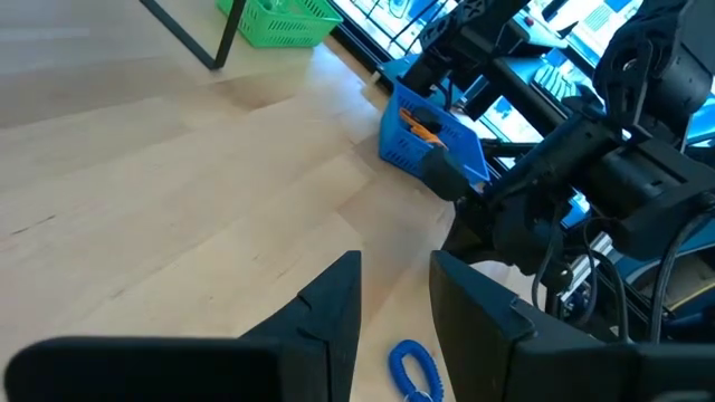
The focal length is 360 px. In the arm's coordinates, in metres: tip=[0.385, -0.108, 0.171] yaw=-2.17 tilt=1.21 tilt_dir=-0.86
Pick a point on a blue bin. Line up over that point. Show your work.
Blue bin: pixel (403, 146)
Spot straight below the gripper: below the picture
Offset right in the picture ≈ 0.135 m
Offset up in the picture ≈ 0.303 m
Picture right, in the arm's axes = (cos(yaw), sin(yaw)) = (cos(-2.17), sin(-2.17)) = (-0.564, -0.826)
Picture up, in the arm's axes = (-sin(yaw), cos(yaw)) = (0.826, -0.564)
Move = offset right · picture right + offset up · picture up = 0.135 · (-0.564, -0.826) + 0.303 · (0.826, -0.564) = (0.174, -0.282) m
New position = tip + move = (0.385, -0.108) + (0.174, -0.282) = (0.559, -0.390) m
Distance to move = √(0.174² + (-0.282)²) = 0.331 m
Lined up already (within 0.02 m)? 0.331 ≥ 0.02, so no
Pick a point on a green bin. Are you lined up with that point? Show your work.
Green bin: pixel (282, 22)
Spot straight below the gripper: below the picture
Offset right in the picture ≈ -0.052 m
Offset up in the picture ≈ 0.416 m
Picture right, in the arm's axes = (cos(yaw), sin(yaw)) = (cos(-2.17), sin(-2.17)) = (-0.564, -0.826)
Picture up, in the arm's axes = (-sin(yaw), cos(yaw)) = (0.826, -0.564)
Move = offset right · picture right + offset up · picture up = -0.052 · (-0.564, -0.826) + 0.416 · (0.826, -0.564) = (0.373, -0.192) m
New position = tip + move = (0.385, -0.108) + (0.373, -0.192) = (0.758, -0.300) m
Distance to move = √(0.373² + (-0.192)²) = 0.420 m
Lined up (within 0.02 m)? 0.420 ≥ 0.02, so no
